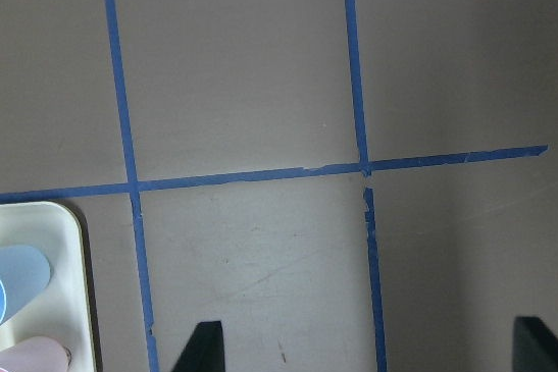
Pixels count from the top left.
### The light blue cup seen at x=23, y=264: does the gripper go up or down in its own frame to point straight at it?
down

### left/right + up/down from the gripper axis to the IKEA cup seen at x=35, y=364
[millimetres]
296 left, then 170 down

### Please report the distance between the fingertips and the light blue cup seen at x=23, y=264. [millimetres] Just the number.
428

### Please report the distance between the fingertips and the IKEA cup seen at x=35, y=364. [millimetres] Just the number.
435

